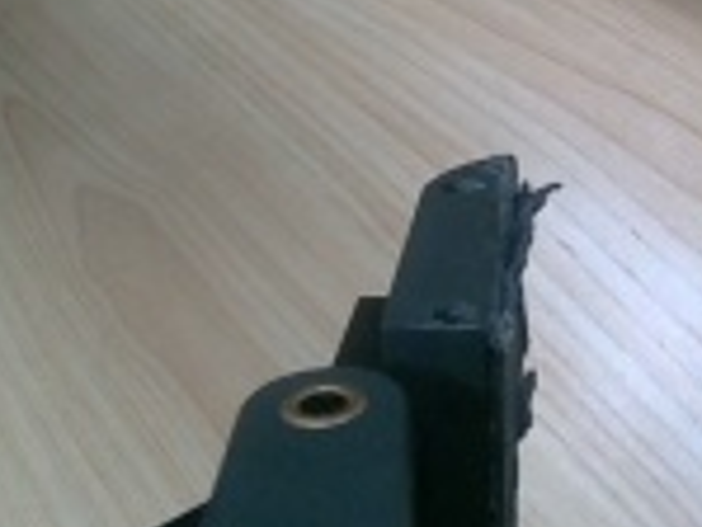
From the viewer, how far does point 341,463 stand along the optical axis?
0.225ft

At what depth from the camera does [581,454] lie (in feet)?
0.73

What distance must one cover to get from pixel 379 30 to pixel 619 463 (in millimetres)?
160

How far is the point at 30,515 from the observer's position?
0.884ft

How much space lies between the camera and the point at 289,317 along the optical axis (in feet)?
0.89

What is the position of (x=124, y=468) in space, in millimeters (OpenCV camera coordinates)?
(-52, 49, 267)

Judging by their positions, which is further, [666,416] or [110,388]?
[110,388]

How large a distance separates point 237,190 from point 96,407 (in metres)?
0.07

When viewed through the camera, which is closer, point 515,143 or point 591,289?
point 591,289

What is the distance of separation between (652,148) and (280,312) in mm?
105

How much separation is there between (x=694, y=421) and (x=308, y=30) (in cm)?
18.0

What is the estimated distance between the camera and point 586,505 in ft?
0.71

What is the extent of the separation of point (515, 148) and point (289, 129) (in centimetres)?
7.1

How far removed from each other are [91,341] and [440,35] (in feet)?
0.43

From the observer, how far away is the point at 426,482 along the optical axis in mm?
80

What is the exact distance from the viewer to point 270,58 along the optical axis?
32.8 cm

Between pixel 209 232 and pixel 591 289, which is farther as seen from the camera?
pixel 209 232

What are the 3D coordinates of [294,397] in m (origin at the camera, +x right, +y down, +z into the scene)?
(-0.004, 0.009, 0.076)

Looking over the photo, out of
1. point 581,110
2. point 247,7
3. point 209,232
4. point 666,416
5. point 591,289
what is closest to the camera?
point 666,416

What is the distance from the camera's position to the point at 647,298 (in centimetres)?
23.4

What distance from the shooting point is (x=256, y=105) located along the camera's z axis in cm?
31.9

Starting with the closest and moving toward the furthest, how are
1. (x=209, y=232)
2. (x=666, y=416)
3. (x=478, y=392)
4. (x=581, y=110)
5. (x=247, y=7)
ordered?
(x=478, y=392)
(x=666, y=416)
(x=581, y=110)
(x=209, y=232)
(x=247, y=7)

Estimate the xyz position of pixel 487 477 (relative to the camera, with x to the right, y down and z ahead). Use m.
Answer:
(0.011, 0.016, 0.079)
